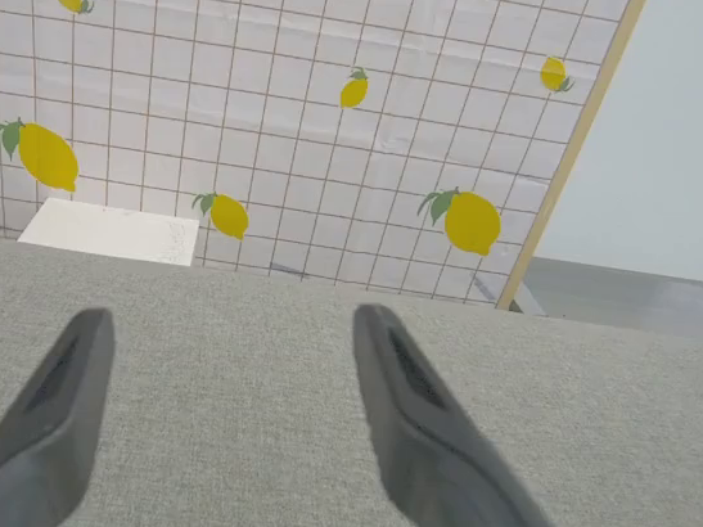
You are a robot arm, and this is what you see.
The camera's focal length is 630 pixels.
Estimate depth: point (172, 285). I need it in cm. Tell me briefly. About 34.4 cm.
Estimate depth: point (279, 350). I need it in cm. Tell me briefly. About 31.1 cm.
Estimate depth: point (587, 310). I need it in cm. Tell me briefly. About 121.6 cm.
Estimate depth: point (181, 474). I need it in cm. Tell me briefly. About 22.4 cm.
Estimate depth: point (76, 384). I need it in cm. Tell me briefly. About 8.2 cm.
Estimate depth: point (52, 111). I need it in cm. Tell me briefly. About 76.8 cm.
Please report the distance between the lens and point (154, 73). I need it in cm. Answer in a sentence. The camera is 76.4 cm from point (154, 73).
